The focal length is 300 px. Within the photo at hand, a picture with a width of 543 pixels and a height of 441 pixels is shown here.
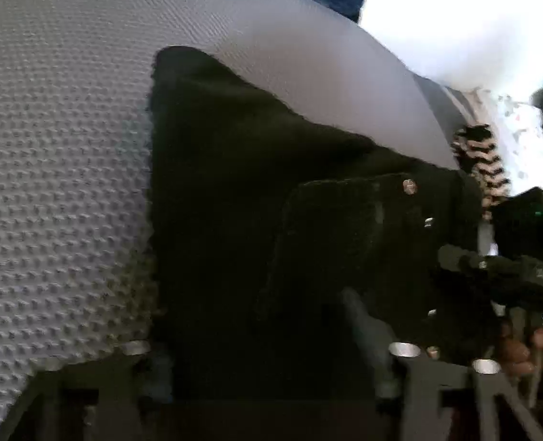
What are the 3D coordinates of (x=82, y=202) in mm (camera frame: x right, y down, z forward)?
(-72, -7, 97)

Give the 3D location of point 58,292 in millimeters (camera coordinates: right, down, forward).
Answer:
(-73, 25, 81)

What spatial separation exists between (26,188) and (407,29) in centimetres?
73.2

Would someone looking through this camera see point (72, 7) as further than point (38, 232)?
Yes

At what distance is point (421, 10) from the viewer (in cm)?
46.8

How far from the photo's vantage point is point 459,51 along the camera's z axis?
60.1 centimetres

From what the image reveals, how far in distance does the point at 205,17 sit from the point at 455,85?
0.901 meters

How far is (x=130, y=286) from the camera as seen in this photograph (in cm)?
9.8

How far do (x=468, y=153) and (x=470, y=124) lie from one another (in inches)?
4.37

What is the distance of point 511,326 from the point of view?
7.44 inches

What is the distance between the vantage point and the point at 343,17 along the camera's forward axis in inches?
16.18

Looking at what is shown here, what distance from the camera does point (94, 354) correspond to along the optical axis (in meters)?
0.081

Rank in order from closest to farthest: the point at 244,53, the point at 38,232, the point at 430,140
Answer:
the point at 38,232 < the point at 244,53 < the point at 430,140

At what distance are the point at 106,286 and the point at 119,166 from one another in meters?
0.051

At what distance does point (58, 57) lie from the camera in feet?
0.352

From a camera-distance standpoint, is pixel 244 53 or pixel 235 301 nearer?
pixel 235 301

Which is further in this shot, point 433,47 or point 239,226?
point 433,47

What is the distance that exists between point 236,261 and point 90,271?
0.056 meters

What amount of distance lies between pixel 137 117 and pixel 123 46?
5.6cm

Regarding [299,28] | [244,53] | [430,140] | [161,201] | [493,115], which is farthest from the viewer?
[493,115]

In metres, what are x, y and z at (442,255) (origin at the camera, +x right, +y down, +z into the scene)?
(0.111, 0.023, 0.170)

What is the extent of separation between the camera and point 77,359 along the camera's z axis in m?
0.076

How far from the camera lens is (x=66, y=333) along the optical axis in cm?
7.8
